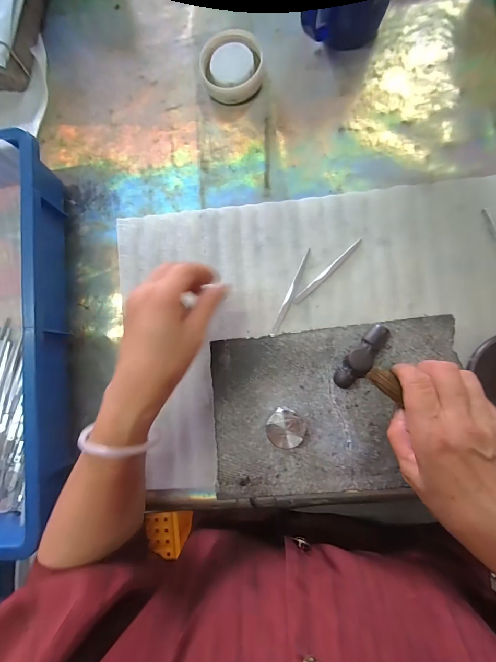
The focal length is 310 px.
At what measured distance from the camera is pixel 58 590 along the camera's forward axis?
22.9 cm

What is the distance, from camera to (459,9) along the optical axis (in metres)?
0.37

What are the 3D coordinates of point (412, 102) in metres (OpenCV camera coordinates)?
(0.193, -0.268, 0.369)

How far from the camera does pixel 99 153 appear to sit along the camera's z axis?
0.41m

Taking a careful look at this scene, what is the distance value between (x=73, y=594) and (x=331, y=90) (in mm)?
552

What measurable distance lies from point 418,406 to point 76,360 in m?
0.37

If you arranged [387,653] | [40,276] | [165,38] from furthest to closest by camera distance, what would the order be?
1. [165,38]
2. [40,276]
3. [387,653]

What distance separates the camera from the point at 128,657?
0.678 feet

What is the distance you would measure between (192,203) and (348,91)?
0.23m

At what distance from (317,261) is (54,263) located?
0.30 meters

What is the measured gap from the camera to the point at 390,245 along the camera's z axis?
1.151 feet

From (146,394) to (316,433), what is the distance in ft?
0.52

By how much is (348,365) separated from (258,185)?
24.1cm

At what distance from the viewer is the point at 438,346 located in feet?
0.94

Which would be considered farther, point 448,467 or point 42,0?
point 42,0

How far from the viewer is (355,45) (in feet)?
1.24

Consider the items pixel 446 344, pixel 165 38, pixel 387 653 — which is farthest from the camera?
pixel 165 38

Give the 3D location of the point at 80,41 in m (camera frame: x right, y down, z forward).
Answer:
(-0.229, -0.394, 0.428)

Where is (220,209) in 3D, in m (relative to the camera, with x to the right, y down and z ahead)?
(-0.033, -0.146, 0.377)

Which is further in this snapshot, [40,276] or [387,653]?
[40,276]

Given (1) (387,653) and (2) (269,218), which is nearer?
(1) (387,653)

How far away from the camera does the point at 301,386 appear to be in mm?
296

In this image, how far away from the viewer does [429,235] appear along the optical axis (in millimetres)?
349
